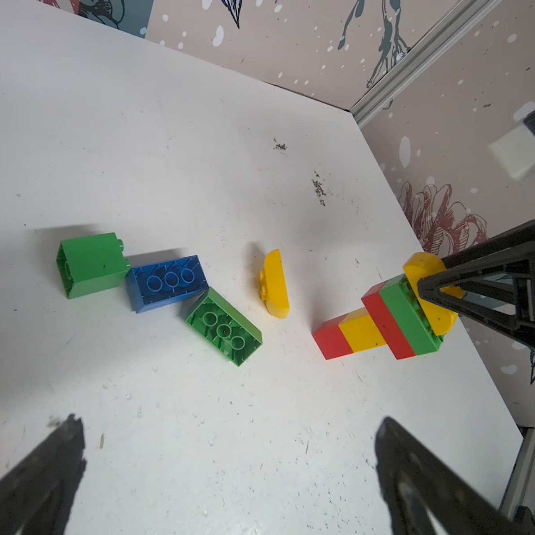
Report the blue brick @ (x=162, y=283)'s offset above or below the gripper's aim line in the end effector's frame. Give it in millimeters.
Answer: In the gripper's frame, the vertical correction needed to align with the blue brick @ (x=162, y=283) is 41 mm down.
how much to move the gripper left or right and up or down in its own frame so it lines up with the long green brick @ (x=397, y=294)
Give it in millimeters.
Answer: It's 154 mm to the right and 59 mm down.
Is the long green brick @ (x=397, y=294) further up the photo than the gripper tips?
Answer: Yes.
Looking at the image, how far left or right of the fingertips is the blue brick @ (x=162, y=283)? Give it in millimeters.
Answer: Best guess: 54 mm to the left.
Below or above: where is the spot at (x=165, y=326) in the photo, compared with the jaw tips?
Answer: In the photo, the spot at (x=165, y=326) is above the jaw tips.
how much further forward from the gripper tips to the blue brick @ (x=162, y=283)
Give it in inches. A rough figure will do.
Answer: The blue brick @ (x=162, y=283) is 6 in ahead.
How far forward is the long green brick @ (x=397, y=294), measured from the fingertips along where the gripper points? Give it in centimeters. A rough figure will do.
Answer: It's 17 cm.
